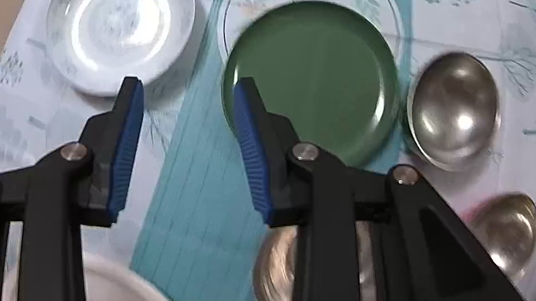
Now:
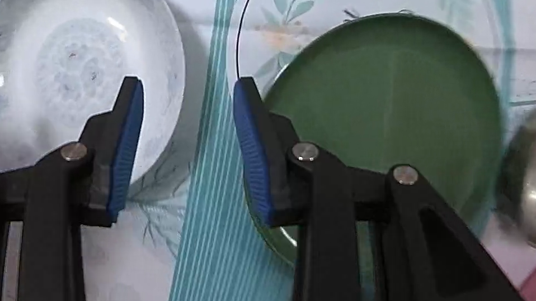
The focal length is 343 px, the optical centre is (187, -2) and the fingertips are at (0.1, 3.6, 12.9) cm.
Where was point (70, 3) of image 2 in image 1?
out of view
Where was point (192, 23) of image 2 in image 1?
out of view
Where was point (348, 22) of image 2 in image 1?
[291, 2]
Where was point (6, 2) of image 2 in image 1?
out of view
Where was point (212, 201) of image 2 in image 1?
[199, 109]
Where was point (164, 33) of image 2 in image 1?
[182, 1]
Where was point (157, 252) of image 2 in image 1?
[153, 148]
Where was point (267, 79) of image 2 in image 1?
[239, 32]
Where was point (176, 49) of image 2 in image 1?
[189, 7]
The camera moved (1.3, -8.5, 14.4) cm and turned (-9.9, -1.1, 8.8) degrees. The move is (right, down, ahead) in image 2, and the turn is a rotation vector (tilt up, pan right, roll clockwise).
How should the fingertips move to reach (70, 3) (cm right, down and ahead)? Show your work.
Match in image 1: out of view, so can't triangulate
Depth ~ 26.4 cm
Right of the camera ~ -9.4 cm
Down from the camera ~ 0.4 cm
From the fingertips = (right, down, depth) - fingertips = (-9.4, 0.4, 26.4) - (0.1, 3.6, 12.9) = (-9.5, -3.2, 13.5) cm
Would the fingertips close on that exact spot? no
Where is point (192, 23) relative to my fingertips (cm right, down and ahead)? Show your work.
Match in image 1: out of view, so can't triangulate
Depth ~ 23.3 cm
Right of the camera = (x - centre x) * depth / focal length = (192 - 187) * 23.3 / 343 = 0.3 cm
Down from the camera = (y - centre y) * depth / focal length = (23 - (-2)) * 23.3 / 343 = 1.7 cm
From the fingertips = (right, down, depth) - fingertips = (0.3, 1.7, 23.3) - (0.1, 3.6, 12.9) = (0.2, -1.9, 10.4) cm
Would the fingertips close on that exact spot? no
